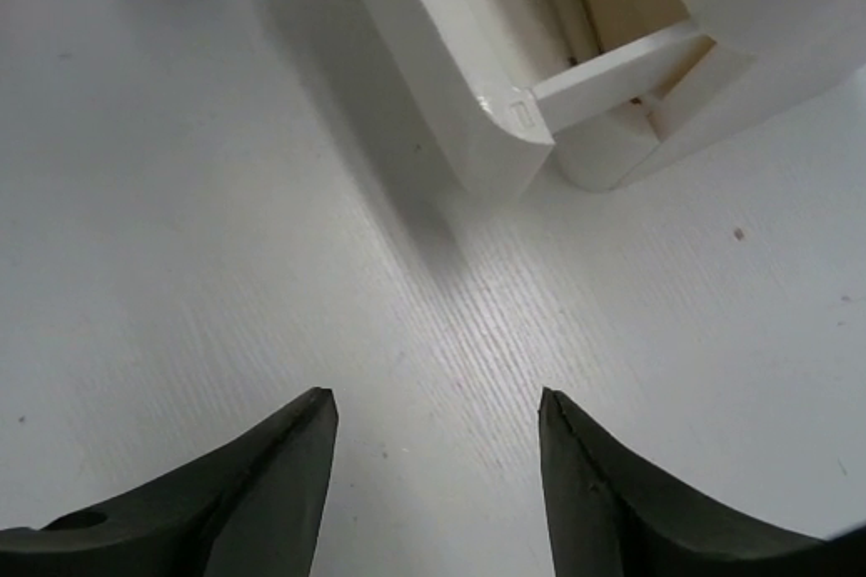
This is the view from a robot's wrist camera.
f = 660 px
Operator: Relative to the organizer @ (766, 14), tell me if the drawer @ (473, 32) is right or left in the image.
a: left b: right
Robot: a
Operator: Would the fingertips move past the organizer @ (766, 14) with the gripper advancing 3in?
a: Yes b: No
Robot: b
Operator: Determine whether a 7.1in forward translation of the gripper leaves the fingertips short of the point level with the drawer @ (473, 32).
a: Yes b: No
Robot: b
